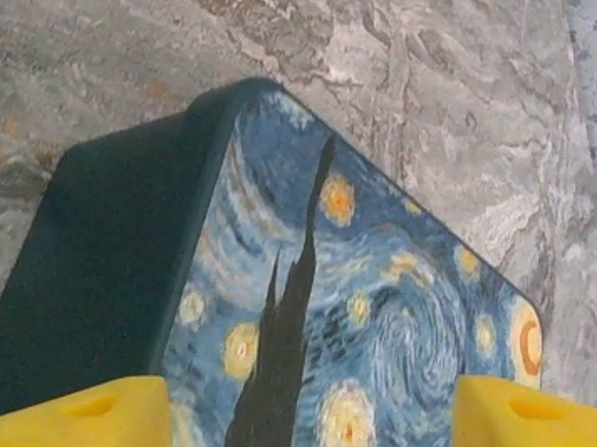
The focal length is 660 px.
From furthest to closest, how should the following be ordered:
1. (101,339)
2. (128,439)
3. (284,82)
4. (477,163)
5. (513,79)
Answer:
(513,79), (477,163), (284,82), (101,339), (128,439)

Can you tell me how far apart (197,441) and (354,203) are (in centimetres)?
7.1

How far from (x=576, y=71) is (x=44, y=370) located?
24.32 inches

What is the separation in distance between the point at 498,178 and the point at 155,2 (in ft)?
0.898

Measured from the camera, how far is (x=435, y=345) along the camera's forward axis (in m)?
0.192

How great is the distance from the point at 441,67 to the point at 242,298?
0.281 meters

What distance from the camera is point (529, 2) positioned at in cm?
50.6

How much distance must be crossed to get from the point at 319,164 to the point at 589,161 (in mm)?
484

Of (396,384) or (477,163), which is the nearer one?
(396,384)

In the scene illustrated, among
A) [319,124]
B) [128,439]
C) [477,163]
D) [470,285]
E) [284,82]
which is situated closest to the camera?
[128,439]

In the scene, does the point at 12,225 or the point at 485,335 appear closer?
the point at 12,225

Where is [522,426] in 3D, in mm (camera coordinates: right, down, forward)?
(25, 23, 76)

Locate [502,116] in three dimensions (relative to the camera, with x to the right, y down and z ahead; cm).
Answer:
(13.8, -7.3, 43.9)

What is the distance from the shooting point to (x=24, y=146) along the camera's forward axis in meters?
0.182

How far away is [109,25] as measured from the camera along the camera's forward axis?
0.677 feet

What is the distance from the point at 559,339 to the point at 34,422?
452 mm

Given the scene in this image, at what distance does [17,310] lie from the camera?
0.164 meters

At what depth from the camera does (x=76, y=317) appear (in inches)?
5.62

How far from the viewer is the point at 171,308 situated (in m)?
0.125

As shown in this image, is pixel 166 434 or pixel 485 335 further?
pixel 485 335

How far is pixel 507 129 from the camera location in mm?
442

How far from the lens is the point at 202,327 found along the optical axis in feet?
0.423

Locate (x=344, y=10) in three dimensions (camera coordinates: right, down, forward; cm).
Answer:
(2.2, -10.2, 30.8)
